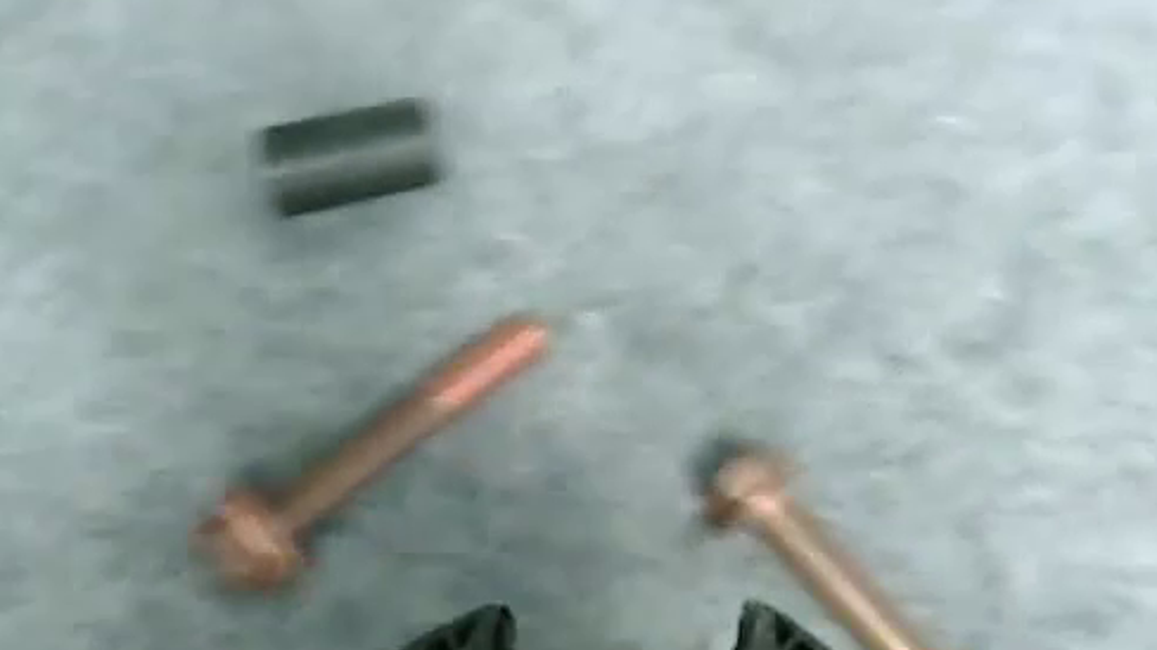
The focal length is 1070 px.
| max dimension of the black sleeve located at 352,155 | 3.4 centimeters. |
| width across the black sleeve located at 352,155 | 1.7 centimeters. |
